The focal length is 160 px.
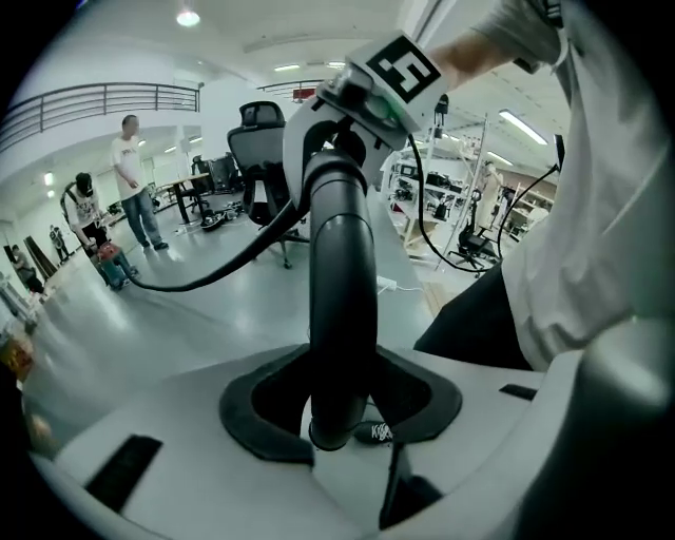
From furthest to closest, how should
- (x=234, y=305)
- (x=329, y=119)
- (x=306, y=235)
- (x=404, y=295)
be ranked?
(x=306, y=235) → (x=404, y=295) → (x=234, y=305) → (x=329, y=119)

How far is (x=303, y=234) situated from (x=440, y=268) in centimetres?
195.3

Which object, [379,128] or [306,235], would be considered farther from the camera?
[306,235]

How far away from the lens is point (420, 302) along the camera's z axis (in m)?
1.149

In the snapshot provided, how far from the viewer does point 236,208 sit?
7.882 ft

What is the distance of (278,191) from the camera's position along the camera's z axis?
43.19 inches

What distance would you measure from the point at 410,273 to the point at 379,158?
1456mm

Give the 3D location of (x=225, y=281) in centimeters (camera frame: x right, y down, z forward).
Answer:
(-95.4, 12.9, 118.6)

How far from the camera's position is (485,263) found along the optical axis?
2.279 m

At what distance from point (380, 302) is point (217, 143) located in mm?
6205

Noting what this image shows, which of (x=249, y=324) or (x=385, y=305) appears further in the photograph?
(x=385, y=305)

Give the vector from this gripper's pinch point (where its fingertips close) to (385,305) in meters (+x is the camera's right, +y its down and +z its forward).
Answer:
(0.340, 0.234, 1.003)

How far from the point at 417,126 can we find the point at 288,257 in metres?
1.505

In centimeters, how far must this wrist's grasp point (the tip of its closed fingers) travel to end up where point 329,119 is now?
18.8

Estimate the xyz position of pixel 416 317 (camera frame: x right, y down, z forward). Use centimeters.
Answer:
(55.4, 36.8, 102.8)

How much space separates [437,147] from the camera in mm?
1212

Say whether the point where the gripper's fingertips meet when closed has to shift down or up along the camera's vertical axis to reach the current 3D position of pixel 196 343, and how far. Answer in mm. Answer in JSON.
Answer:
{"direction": "down", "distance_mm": 427}

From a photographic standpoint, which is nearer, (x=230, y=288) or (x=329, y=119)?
(x=329, y=119)

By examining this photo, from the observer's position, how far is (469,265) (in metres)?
2.150

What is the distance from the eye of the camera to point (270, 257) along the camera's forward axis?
4.908ft

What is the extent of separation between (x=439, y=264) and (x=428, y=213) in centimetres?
70.5

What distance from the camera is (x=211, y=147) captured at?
3.546 metres

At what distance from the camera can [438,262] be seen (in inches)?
79.47

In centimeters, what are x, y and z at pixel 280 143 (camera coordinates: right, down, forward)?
(-36.9, -78.3, 84.0)

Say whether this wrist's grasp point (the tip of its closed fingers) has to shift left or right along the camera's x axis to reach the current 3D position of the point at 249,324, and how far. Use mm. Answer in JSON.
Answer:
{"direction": "left", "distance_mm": 571}

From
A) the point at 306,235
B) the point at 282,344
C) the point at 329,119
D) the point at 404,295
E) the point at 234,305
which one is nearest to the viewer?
the point at 329,119

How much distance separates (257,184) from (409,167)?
2.061m
